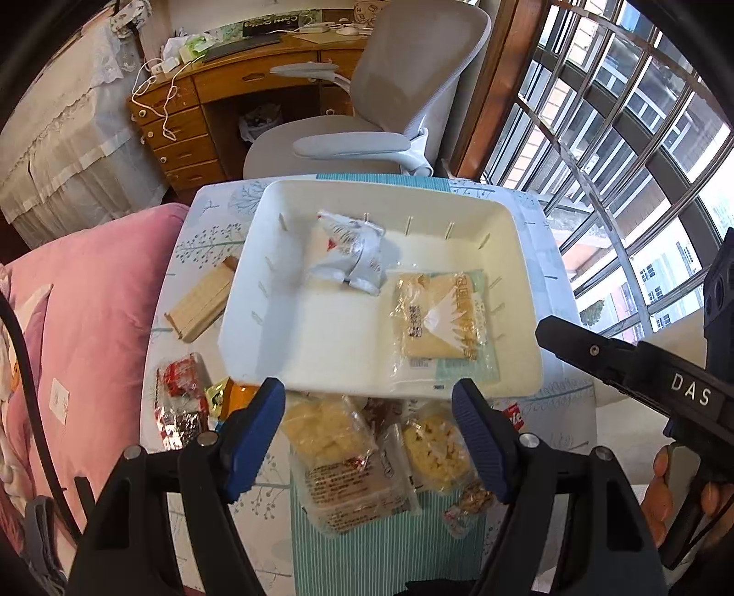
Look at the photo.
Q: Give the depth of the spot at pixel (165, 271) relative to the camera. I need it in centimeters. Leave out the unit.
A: 54.9
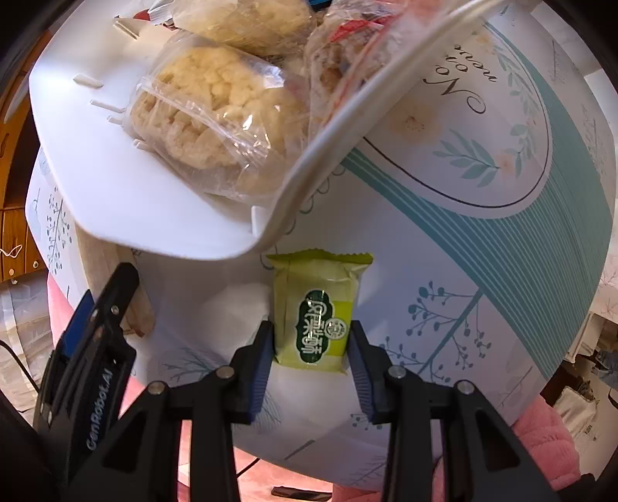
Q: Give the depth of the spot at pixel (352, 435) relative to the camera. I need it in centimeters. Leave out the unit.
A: 13.7
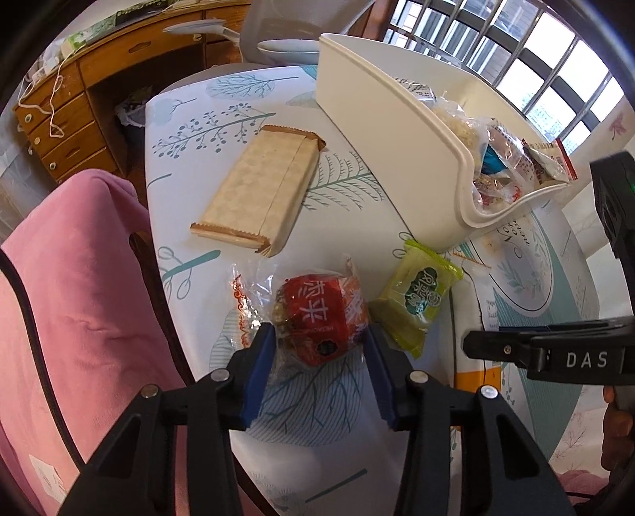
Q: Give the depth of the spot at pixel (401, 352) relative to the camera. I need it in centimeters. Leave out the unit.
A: 9.1
